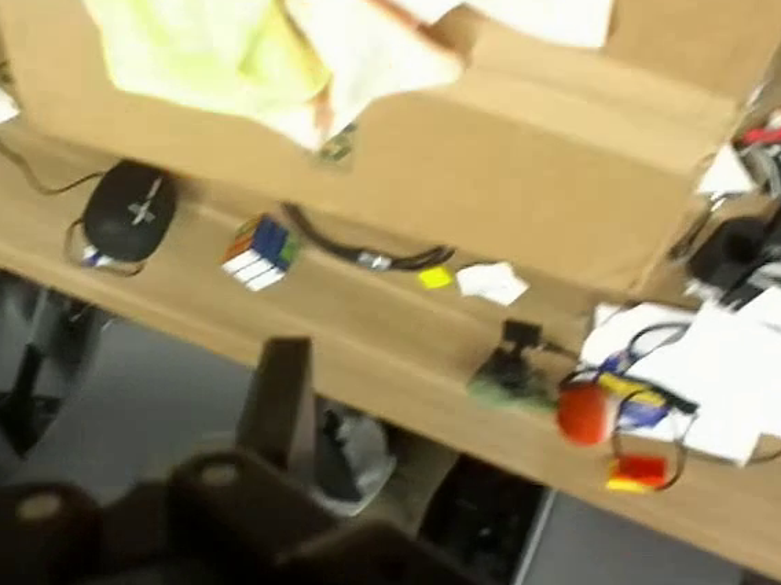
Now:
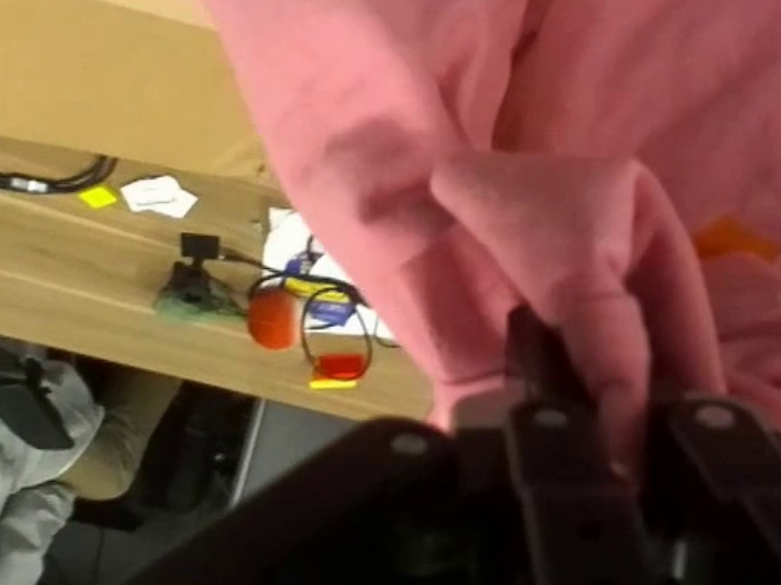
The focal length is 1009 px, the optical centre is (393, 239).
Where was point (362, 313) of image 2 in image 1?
[675, 418]
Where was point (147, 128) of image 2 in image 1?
[528, 234]
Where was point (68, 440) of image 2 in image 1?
[355, 488]
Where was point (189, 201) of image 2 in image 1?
[518, 290]
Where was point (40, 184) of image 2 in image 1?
[384, 260]
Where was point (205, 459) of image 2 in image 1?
[472, 531]
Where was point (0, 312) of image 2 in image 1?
[319, 370]
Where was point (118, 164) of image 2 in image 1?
[461, 250]
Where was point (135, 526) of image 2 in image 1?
hidden
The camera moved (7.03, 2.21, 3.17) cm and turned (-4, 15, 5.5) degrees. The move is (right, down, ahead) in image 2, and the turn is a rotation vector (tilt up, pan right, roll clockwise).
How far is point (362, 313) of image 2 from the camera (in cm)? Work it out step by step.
Same point in image 1: (675, 418)
Lens distortion: small
Without the rotation = (675, 418) rotated by (4, -15, -5.5) degrees = (414, 326)
Disparity in x = 414 - 362 = 52 px
Pixels from centre = 414 - 393 = 21 px
Depth = (focal length * move right - pixels from centre * move ahead) / disparity = (1009 * 7.03 - 21 * 3.17) / 52 = (7093.27 - 66.57) / 52 = 7026.7 / 52 = 135.1 cm
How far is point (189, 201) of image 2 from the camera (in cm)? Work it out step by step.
Same point in image 1: (518, 290)
Lens distortion: small
Without the rotation = (518, 290) rotated by (4, -15, -5.5) degrees = (254, 220)
Disparity in x = 254 - 189 = 65 px
Pixels from centre = 254 - 393 = -139 px
Depth = (focal length * move right - pixels from centre * move ahead) / disparity = (1009 * 7.03 - (-139) * 3.17) / 65 = (7093.27 - (-440.63)) / 65 = 7533.9 / 65 = 115.9 cm
